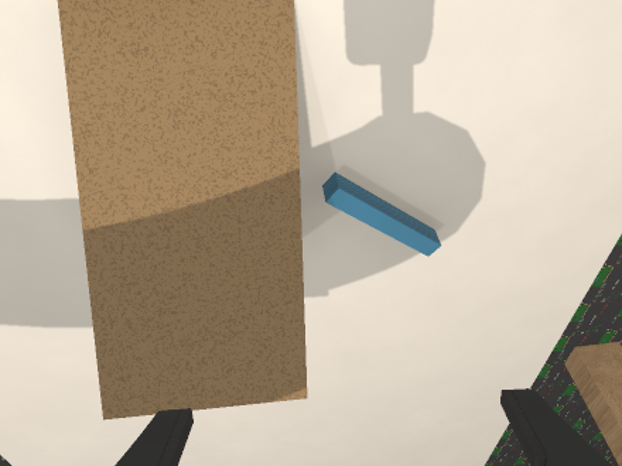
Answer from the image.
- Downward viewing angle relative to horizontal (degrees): 46
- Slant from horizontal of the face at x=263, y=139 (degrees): 34
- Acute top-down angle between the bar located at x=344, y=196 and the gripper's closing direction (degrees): 42
